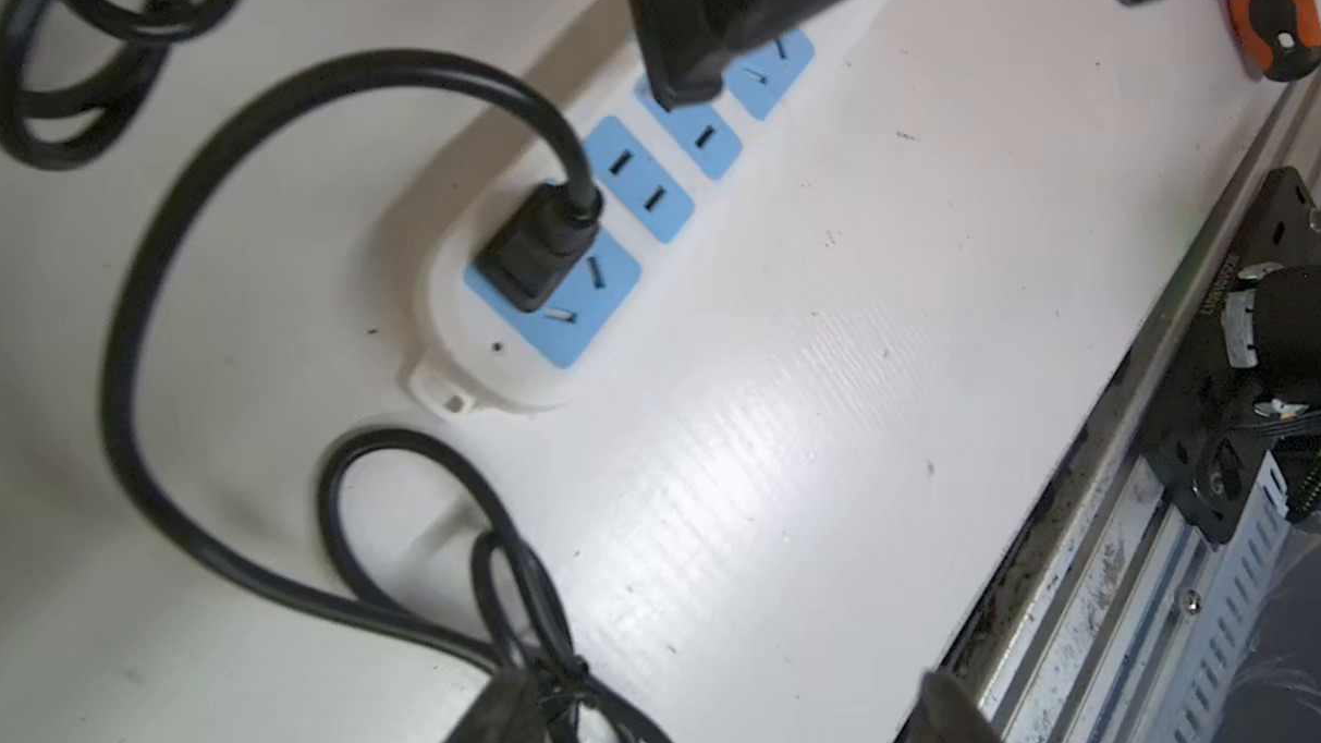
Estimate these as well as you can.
How long is the black plug at 545,238 from one end to the other in inches?

1.0 inches

Give your best guess for how wide the black plug at 545,238 is. [inches]

0.7 inches

The black plug at 545,238 — depth in inches?

6.6 inches

